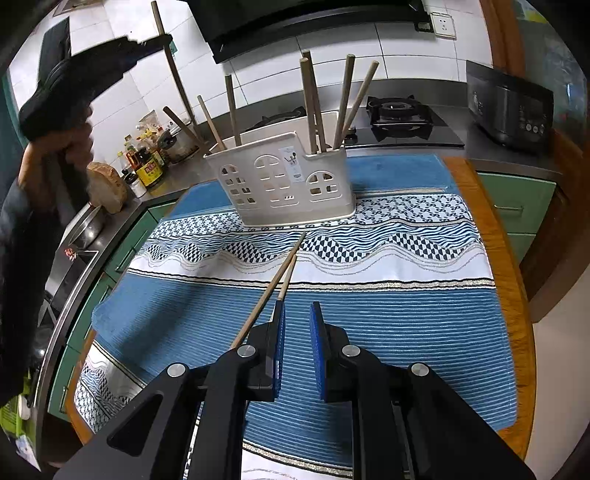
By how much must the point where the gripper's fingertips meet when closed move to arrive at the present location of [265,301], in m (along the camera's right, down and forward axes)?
(-0.035, 0.023, 0.136)

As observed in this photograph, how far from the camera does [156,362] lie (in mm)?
252

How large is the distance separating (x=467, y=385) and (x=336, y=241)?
236 millimetres

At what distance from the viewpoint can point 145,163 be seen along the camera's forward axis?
84.8 centimetres

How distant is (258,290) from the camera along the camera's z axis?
0.943 feet

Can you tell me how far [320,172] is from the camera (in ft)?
0.911

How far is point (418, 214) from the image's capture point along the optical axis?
287 mm

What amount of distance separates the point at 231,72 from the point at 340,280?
42.52 inches

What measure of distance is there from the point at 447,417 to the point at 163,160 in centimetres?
130.9

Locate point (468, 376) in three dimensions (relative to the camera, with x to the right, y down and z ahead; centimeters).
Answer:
(16.0, 11.4, 13.8)

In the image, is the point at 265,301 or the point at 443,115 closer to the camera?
the point at 265,301

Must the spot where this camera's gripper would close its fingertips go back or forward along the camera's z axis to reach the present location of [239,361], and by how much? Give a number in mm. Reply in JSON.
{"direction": "back", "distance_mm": 58}

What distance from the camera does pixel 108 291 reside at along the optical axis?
674mm

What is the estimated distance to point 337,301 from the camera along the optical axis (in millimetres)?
243

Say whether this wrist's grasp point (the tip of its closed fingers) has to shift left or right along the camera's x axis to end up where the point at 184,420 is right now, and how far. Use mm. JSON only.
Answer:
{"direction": "left", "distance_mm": 35}

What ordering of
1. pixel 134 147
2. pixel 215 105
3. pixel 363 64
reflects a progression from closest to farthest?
pixel 363 64 < pixel 134 147 < pixel 215 105

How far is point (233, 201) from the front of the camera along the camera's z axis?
353 millimetres

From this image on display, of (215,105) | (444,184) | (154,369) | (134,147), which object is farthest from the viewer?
(215,105)

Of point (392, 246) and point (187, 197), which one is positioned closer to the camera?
point (392, 246)

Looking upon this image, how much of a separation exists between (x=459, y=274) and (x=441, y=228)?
7.8cm

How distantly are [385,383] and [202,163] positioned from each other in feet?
3.202

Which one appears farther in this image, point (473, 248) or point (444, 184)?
point (444, 184)

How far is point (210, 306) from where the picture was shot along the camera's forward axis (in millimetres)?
294

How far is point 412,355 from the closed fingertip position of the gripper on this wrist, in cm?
13.4

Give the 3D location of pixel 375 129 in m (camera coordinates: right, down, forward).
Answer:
(0.245, -0.369, 0.586)

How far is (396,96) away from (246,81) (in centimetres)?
67.1

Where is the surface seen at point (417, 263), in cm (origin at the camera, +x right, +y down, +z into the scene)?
(14.4, 1.4, 23.8)
